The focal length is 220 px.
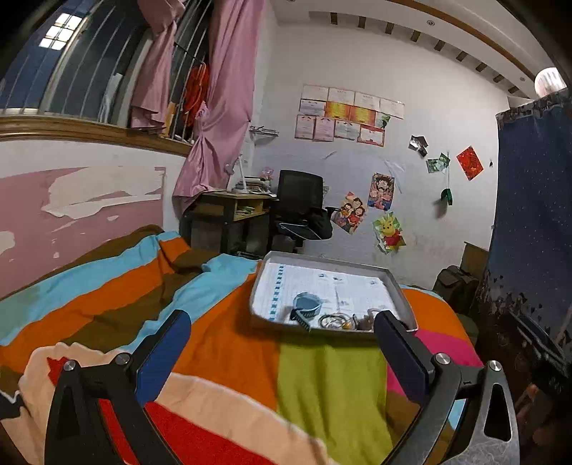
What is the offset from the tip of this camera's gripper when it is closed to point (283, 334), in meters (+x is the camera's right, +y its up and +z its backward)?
(0.002, -0.125, -0.264)

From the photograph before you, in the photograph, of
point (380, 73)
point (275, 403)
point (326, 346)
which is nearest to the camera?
point (275, 403)

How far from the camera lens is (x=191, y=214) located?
4.099ft

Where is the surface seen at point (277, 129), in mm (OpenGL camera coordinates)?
(-50, 1294, -2131)

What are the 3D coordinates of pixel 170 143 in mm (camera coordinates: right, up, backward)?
(-624, 586, -1011)

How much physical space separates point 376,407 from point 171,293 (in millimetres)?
631

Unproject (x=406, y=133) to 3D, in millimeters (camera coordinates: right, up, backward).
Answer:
(1312, 1223, -1835)

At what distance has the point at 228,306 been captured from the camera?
46.1cm

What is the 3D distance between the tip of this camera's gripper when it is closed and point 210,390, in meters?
0.259

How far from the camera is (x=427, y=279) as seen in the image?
6.858ft

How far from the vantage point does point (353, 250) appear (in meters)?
2.228

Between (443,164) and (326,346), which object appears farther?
(443,164)

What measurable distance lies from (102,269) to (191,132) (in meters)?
1.044

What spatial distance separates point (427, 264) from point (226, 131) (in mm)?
2384

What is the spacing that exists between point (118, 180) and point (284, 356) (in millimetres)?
961

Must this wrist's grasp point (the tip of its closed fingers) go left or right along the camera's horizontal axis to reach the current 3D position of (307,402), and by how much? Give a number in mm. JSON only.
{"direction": "right", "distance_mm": 40}

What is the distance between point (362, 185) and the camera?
2.075 m

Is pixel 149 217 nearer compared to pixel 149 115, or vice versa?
pixel 149 115

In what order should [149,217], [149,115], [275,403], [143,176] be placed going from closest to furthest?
[275,403], [149,115], [143,176], [149,217]

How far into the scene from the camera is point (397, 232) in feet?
6.842

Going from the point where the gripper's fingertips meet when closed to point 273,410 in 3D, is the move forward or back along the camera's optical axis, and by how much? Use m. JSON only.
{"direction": "forward", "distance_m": 0.140}

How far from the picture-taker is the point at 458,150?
1700mm

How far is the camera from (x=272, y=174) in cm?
224.0

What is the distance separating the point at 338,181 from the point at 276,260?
1.791 meters

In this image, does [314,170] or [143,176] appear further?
[314,170]

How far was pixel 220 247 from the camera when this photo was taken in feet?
4.305

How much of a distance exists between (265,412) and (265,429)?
0.031 metres
